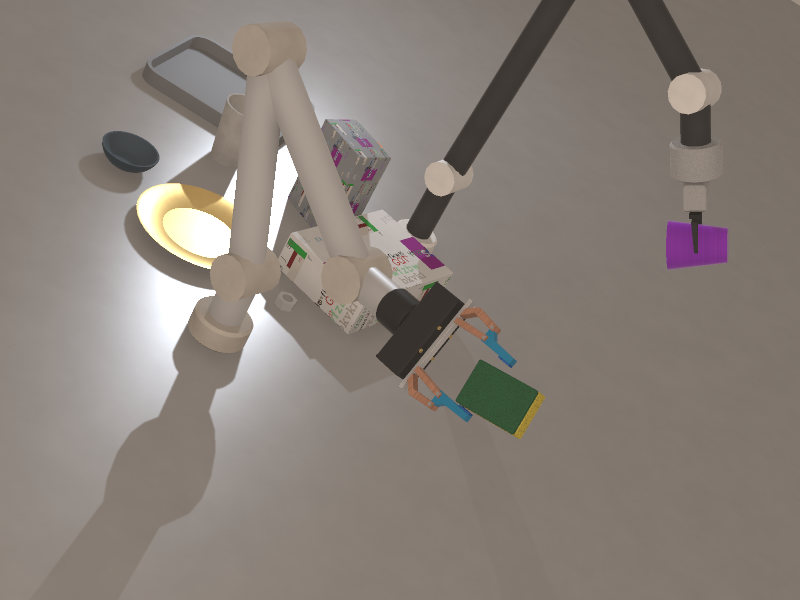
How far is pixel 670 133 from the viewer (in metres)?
3.12

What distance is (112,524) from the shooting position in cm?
150.9

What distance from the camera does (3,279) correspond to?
1.74 meters

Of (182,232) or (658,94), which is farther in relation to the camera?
(658,94)

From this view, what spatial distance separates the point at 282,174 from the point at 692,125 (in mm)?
678

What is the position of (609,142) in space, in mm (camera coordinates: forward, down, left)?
(2927, -325, -432)

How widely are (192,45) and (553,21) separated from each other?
0.72 meters

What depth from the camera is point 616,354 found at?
226.0 cm

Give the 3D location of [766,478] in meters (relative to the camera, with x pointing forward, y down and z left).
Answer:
(2.167, 0.273, -0.560)

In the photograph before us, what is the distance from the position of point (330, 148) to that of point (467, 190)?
1.417ft

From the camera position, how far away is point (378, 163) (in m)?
2.10

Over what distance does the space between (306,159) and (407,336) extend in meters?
0.25

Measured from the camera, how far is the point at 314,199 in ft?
5.62

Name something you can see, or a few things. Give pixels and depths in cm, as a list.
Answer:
- nut [285,301]: 194.6 cm
- sponge [500,399]: 157.8 cm

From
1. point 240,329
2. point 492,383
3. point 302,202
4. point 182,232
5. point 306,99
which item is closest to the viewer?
point 492,383

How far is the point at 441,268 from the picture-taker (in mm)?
2104

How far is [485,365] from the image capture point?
63.11 inches

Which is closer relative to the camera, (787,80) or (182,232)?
(182,232)
